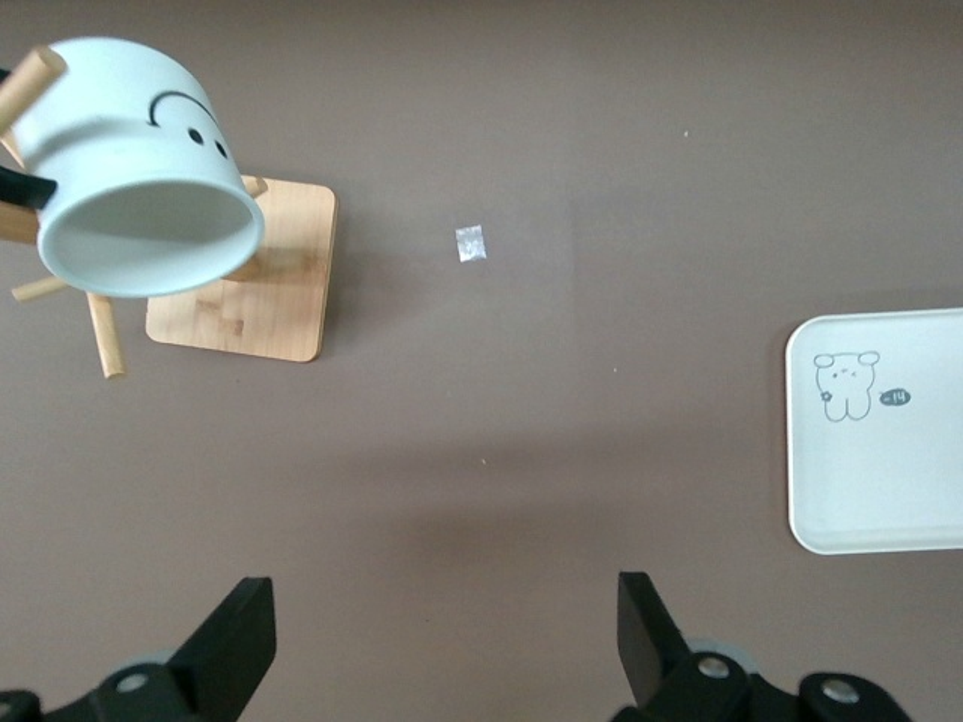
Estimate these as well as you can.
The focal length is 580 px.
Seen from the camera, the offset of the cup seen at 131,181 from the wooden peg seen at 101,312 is 5.7 cm to the right, 4.7 cm up and 6.7 cm back.
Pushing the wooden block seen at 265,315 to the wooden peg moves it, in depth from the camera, closer
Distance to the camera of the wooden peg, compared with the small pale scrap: closer.
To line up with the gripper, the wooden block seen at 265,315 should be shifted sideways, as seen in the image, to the right.
